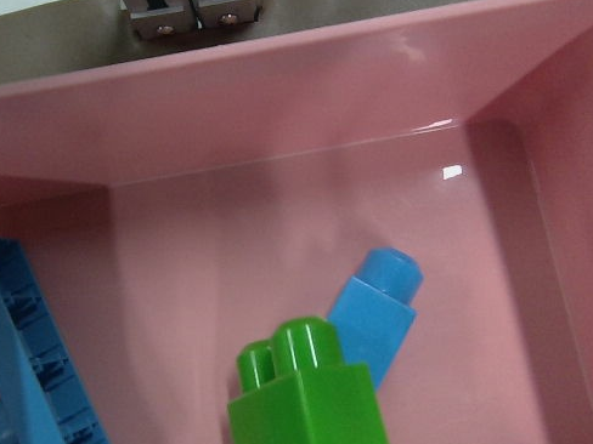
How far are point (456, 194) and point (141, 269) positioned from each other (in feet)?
0.516

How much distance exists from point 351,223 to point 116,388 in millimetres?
136

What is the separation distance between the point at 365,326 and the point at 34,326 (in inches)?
6.03

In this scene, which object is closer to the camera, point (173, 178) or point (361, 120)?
point (361, 120)

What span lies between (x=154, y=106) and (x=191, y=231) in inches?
3.24

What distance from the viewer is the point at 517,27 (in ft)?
0.655

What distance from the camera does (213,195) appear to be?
0.277 metres

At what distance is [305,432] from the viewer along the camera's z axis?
7.70 inches

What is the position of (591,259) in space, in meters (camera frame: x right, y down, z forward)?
(0.124, 0.016, 0.243)

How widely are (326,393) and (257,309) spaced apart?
0.249 ft

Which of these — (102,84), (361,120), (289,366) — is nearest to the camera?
(102,84)

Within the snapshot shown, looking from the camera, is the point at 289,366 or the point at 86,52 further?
the point at 86,52

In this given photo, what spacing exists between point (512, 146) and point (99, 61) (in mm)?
216

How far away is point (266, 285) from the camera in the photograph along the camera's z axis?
269mm

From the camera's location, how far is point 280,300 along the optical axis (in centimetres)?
26.7

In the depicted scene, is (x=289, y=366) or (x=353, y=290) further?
(x=353, y=290)

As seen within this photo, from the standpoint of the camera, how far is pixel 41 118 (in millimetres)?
201

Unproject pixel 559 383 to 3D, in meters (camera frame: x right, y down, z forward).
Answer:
(0.119, 0.074, 0.260)

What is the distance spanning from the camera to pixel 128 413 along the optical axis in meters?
0.259

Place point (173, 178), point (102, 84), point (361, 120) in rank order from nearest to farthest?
point (102, 84), point (361, 120), point (173, 178)

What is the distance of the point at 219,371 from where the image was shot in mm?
261

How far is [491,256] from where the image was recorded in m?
0.271

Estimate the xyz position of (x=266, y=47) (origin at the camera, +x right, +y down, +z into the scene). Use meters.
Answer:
(-0.010, -0.057, 0.184)
